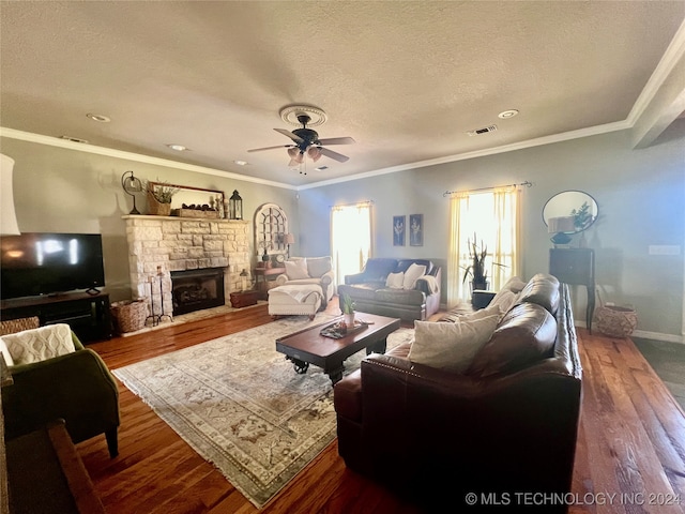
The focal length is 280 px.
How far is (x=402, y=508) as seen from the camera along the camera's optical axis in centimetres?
141

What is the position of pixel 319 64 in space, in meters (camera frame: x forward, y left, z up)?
(2.27, 0.18, 1.54)

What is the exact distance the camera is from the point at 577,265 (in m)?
3.63

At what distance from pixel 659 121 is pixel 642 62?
0.71 metres

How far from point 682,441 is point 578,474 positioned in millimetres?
848

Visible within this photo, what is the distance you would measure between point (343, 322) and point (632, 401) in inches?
95.3

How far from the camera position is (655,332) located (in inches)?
139

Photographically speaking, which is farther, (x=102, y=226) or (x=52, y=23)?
(x=102, y=226)

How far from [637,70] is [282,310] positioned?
4814mm

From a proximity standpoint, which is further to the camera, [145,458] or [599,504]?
[145,458]

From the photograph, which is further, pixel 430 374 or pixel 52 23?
pixel 52 23

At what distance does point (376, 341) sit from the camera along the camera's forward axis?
9.15 ft

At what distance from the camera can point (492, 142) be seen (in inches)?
168

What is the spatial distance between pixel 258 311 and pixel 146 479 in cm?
369

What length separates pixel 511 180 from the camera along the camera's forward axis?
445 centimetres

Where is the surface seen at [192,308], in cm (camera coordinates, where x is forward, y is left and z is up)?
(523, 278, -96)

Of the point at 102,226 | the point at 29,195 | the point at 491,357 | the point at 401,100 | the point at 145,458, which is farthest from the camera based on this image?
the point at 102,226

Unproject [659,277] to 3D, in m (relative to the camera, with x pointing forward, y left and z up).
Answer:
(3.49, -3.92, -0.26)

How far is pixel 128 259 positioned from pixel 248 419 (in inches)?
152

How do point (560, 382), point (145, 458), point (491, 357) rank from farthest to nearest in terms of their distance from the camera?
1. point (145, 458)
2. point (491, 357)
3. point (560, 382)

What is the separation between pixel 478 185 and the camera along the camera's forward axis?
4.74 meters

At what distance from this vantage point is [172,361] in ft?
10.2

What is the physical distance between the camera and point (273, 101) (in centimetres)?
282
